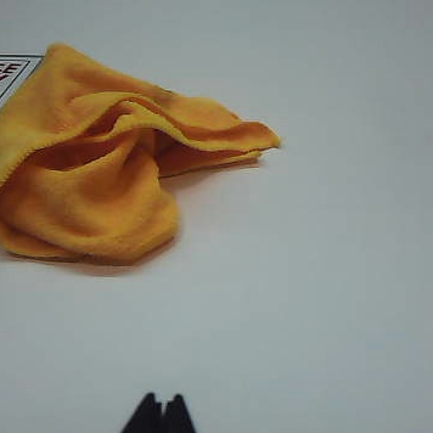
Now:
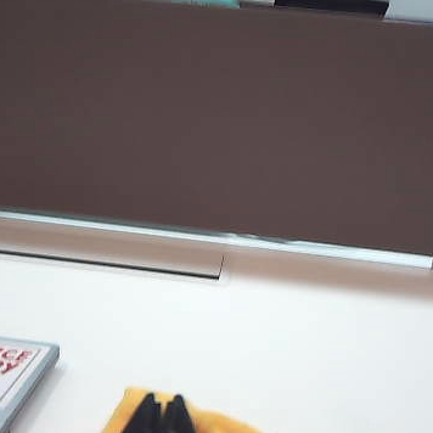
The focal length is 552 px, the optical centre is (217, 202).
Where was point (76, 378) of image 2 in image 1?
hidden
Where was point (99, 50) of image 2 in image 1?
out of view
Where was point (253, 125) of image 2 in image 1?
out of view
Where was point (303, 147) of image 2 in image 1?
out of view
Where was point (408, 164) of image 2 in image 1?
out of view
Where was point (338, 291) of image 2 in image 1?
out of view
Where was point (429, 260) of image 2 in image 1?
out of view
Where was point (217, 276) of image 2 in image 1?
out of view
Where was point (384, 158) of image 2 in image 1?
out of view
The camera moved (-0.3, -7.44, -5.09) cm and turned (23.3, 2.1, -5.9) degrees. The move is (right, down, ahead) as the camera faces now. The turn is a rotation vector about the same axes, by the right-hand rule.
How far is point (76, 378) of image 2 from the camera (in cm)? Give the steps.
Match in image 1: hidden, so can't triangulate
Depth by eye ≈ 47.7 cm
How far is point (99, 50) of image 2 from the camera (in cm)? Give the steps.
Match in image 1: out of view, so can't triangulate
Depth by eye ≈ 74.7 cm
